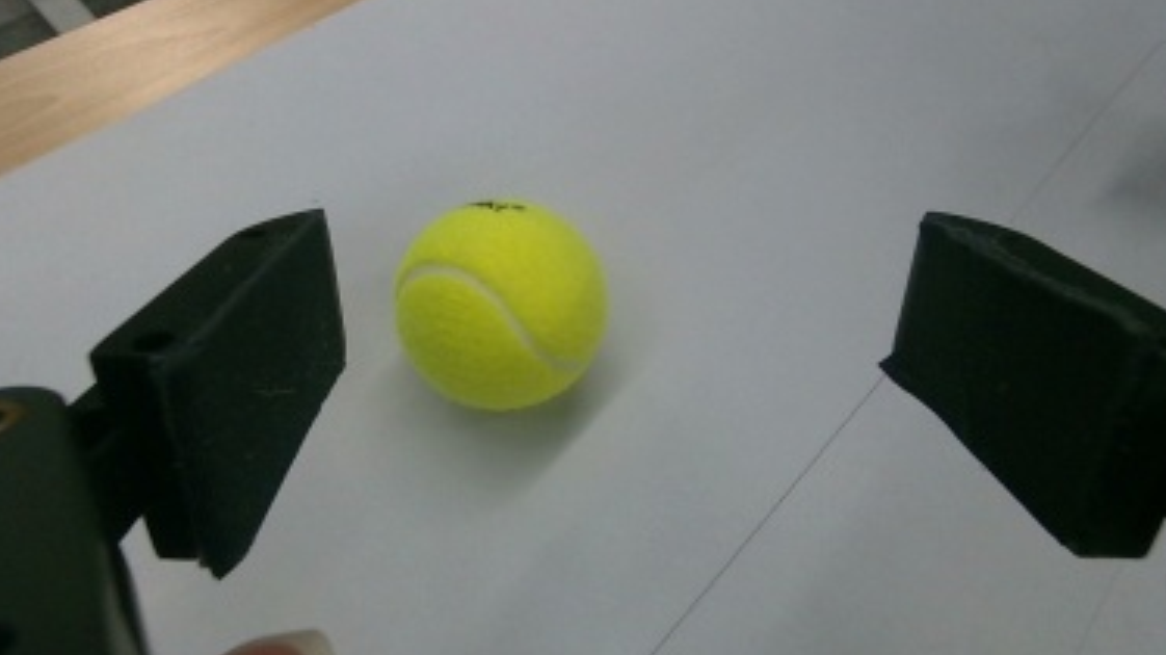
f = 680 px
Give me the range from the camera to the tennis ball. about 18.7 cm
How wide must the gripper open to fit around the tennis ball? about 6.1 cm
